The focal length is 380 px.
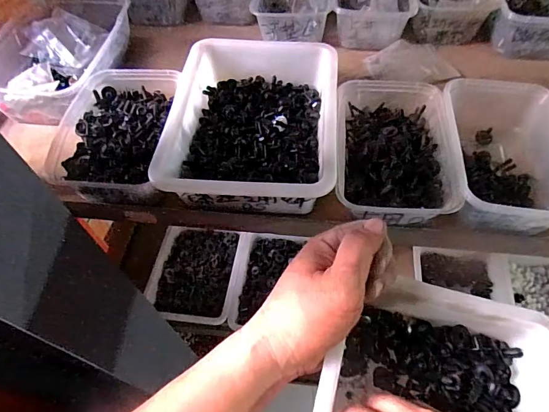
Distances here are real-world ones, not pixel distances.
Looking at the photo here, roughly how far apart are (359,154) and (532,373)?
0.791 ft

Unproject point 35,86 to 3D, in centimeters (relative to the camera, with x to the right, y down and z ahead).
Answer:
(-29.8, -14.8, 48.4)

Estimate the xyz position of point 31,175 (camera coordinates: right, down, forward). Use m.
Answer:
(-0.233, -0.029, 0.373)

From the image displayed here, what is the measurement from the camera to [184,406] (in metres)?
0.264

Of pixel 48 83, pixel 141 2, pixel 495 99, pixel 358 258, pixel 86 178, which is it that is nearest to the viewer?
pixel 358 258

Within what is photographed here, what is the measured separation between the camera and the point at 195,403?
26.3 cm

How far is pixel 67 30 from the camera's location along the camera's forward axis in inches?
21.06

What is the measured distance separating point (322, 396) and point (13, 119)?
0.506 metres

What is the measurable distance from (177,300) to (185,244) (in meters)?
0.136

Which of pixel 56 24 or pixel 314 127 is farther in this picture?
pixel 56 24

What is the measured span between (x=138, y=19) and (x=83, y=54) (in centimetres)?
11.5

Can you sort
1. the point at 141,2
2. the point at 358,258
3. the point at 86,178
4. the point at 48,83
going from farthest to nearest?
1. the point at 141,2
2. the point at 48,83
3. the point at 86,178
4. the point at 358,258

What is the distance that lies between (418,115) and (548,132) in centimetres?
13.4

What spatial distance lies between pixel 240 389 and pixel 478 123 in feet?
1.287

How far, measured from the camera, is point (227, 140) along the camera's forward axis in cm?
43.8

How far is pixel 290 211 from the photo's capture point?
1.304 ft

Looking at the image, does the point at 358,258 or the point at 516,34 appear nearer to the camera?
the point at 358,258

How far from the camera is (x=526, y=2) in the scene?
58.2 centimetres

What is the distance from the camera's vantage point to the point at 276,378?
0.900 feet

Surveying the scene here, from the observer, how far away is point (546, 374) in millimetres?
289

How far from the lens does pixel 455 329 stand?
1.079 ft

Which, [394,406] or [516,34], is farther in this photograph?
[516,34]

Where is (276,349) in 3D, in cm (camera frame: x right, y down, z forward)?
(0.2, 9.9, 26.5)
